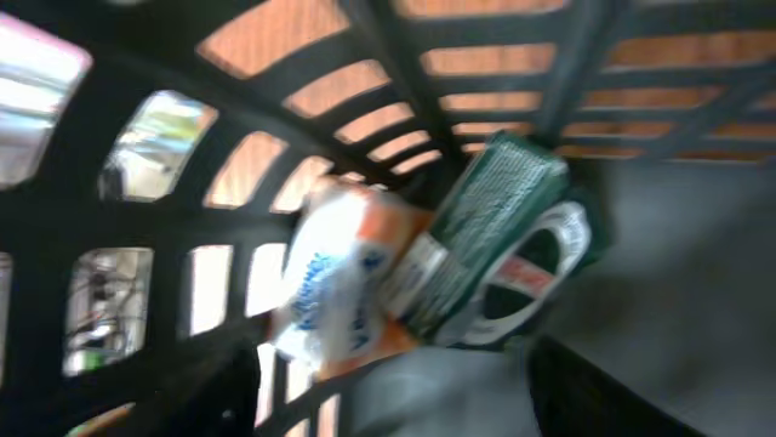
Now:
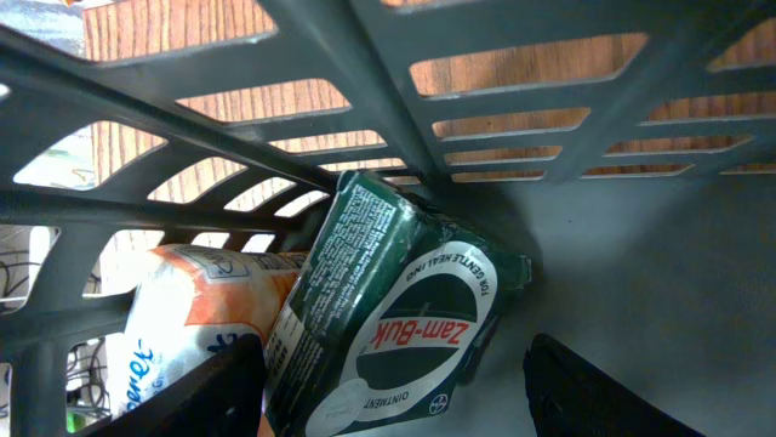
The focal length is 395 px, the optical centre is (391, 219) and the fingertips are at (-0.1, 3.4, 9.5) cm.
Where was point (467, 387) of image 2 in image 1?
[527, 338]
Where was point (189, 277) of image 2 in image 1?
[361, 196]
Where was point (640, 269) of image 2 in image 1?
[716, 255]
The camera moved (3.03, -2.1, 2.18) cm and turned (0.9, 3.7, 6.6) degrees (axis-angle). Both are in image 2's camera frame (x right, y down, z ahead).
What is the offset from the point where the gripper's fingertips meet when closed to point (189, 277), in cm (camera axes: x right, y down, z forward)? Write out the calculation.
In image 1: (361, 196)
Lens distortion: small
Corrected for the turn = (361, 196) rotated by (-0.9, -3.7, -6.6) degrees = (333, 207)
Shift in x = 333 - 189 = 144 px
Pixels from centre = 333 - 391 = -58 px
Depth = (focal length * move right - pixels from centre * move ahead) / shift = (395 * 3.03 - (-58) * 2.18) / 144 = (1196.85 - (-126.44)) / 144 = 1323.29 / 144 = 9.2 cm
Right of the camera = (x - centre x) * depth / focal length = (189 - 391) * 9.2 / 395 = -4.7 cm
Down from the camera = (y - centre y) * depth / focal length = (277 - 219) * 9.2 / 395 = 1.4 cm
From the fingertips = (right, down, depth) - fingertips = (-4.7, 1.4, 9.2) - (-0.1, 3.4, 9.5) = (-4.6, -2.0, -0.3) cm
Between the fingers? no
